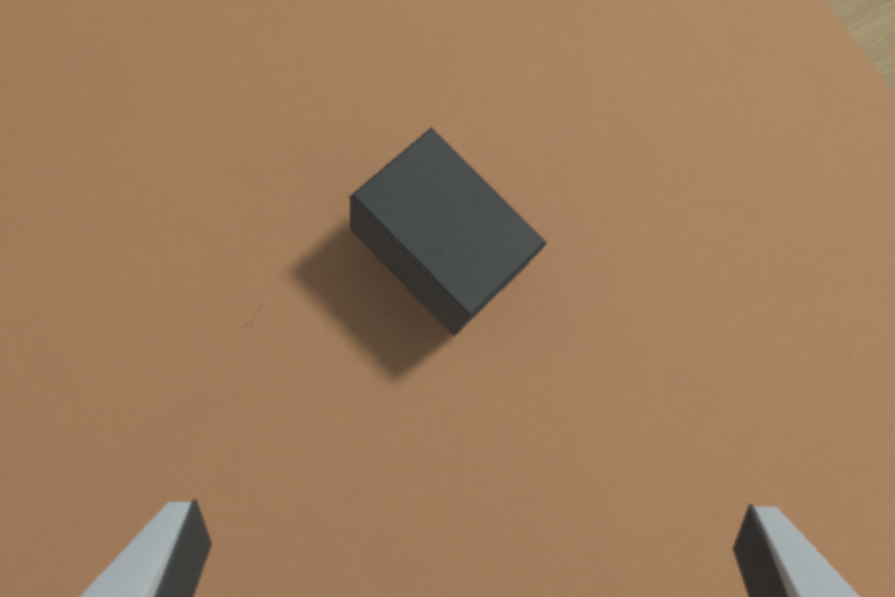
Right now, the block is 100 millimetres from the gripper tips.
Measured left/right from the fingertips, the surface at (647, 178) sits 65 millimetres to the right.
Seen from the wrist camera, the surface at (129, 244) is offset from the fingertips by 110 millimetres to the left.
